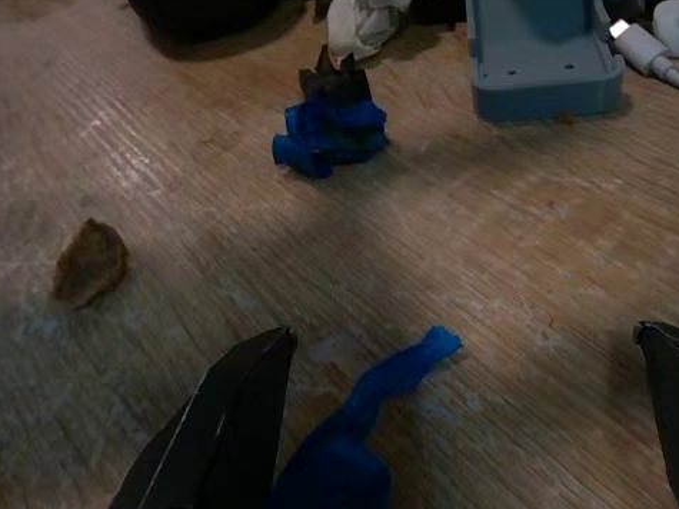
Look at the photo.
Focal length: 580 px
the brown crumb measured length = 25 millimetres.
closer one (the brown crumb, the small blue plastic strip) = The small blue plastic strip.
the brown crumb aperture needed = 17 millimetres.
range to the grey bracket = 195 millimetres.
